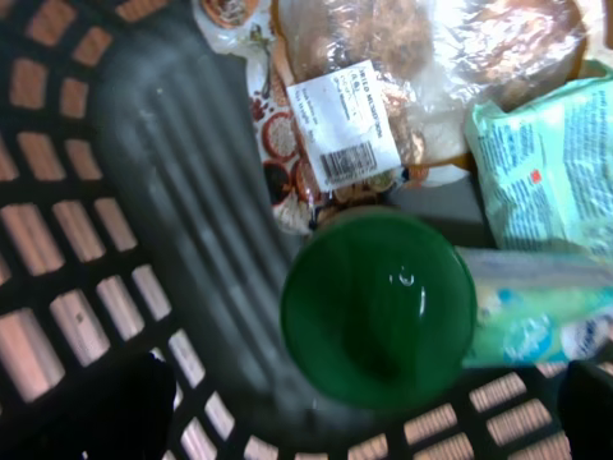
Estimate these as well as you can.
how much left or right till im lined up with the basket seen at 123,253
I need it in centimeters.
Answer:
Approximately 10.7 centimeters left.
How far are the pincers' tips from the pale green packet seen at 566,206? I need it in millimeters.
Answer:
It measures 150 millimeters.
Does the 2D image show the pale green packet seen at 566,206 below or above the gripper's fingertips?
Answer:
In the 2D image, the pale green packet seen at 566,206 is above the gripper's fingertips.
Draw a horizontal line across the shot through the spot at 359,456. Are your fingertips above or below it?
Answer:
The fingertips appear above the spot at 359,456 in the shot.
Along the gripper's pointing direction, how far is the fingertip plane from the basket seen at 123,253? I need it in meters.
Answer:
Looks like 0.092 meters.
